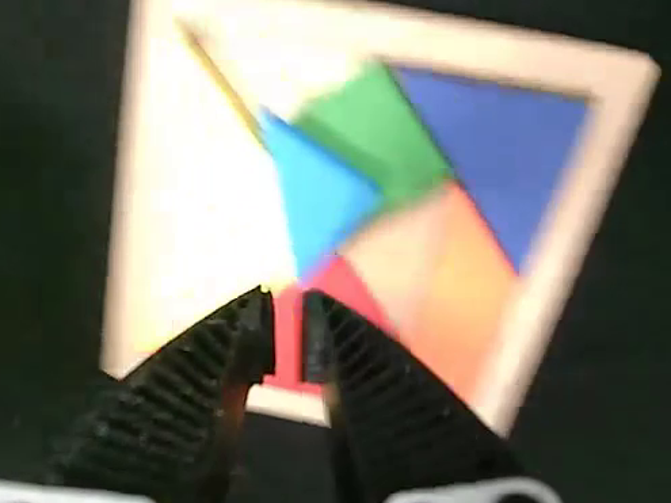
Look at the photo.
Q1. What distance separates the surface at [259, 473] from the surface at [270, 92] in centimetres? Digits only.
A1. 13.5

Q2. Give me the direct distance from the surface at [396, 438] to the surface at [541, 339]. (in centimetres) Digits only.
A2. 11.2

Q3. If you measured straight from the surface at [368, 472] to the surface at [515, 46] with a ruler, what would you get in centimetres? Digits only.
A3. 11.1

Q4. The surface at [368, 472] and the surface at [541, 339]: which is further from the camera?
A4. surface at [541, 339]

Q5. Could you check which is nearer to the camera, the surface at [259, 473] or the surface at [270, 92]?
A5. surface at [270, 92]

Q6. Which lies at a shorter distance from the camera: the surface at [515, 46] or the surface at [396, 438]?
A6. surface at [396, 438]

